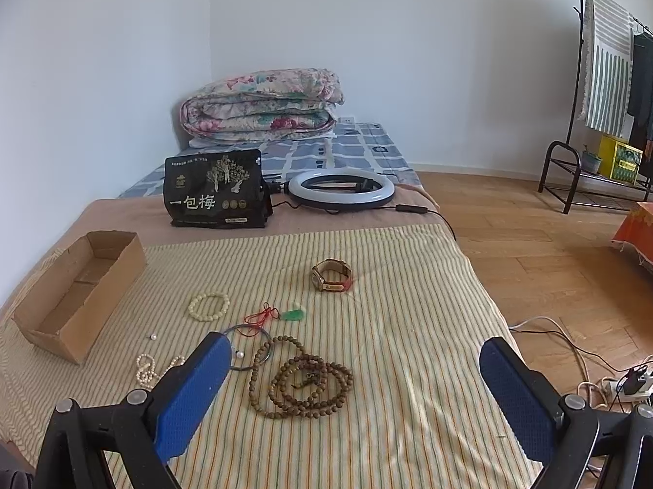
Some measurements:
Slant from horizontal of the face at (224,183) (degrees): 71
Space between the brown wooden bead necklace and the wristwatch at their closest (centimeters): 10.7
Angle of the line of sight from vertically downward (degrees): 58
